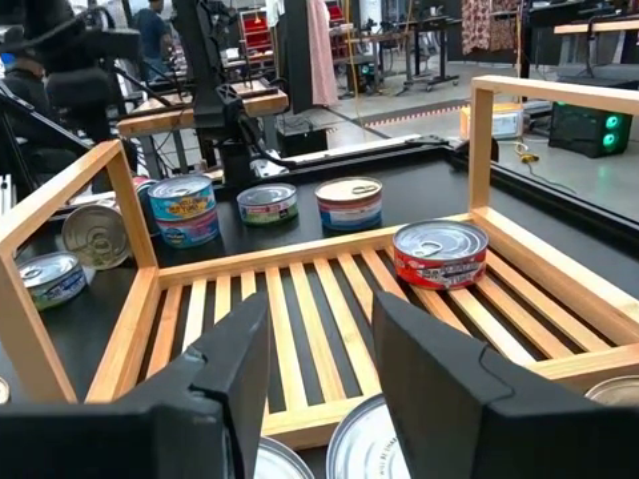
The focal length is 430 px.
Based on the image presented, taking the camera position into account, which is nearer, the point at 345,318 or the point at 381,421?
the point at 381,421

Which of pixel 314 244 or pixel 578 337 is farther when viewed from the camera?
pixel 314 244

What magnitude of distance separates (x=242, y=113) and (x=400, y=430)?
679 millimetres

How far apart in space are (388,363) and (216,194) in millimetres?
673

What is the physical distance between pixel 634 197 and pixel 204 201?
2.714m

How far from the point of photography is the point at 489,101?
44.0 centimetres

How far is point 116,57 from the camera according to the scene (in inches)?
18.70

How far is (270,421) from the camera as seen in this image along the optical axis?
27.7 cm

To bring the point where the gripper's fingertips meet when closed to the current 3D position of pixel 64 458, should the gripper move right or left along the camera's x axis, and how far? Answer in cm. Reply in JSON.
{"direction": "left", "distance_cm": 2.1}

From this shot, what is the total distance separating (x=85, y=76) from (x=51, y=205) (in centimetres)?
24.3

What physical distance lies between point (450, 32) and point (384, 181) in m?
4.563

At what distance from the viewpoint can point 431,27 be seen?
4.463 meters

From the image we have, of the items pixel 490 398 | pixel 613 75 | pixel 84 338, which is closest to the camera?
pixel 490 398

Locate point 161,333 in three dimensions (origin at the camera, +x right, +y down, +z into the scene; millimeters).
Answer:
(-148, 88, 391)

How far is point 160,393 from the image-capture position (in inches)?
2.30

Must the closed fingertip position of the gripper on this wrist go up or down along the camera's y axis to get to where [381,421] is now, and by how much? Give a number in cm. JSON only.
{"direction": "down", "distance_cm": 6.6}

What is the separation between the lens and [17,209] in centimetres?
23.4

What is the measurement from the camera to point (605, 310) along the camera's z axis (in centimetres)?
34.5

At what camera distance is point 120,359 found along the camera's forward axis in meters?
0.327

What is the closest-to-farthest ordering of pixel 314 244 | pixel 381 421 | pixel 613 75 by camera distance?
pixel 381 421 < pixel 314 244 < pixel 613 75

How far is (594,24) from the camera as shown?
2.792 meters

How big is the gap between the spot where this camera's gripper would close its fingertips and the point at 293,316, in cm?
30.0

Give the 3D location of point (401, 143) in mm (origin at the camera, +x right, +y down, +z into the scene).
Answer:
(155, -186, 853)

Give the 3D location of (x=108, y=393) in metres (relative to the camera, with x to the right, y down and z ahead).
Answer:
(-0.154, 0.112, 0.299)

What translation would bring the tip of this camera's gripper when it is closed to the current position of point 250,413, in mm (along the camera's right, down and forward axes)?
(-12, 13, -33)

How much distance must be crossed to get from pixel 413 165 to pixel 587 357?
0.518 m

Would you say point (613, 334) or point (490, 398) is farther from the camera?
point (613, 334)
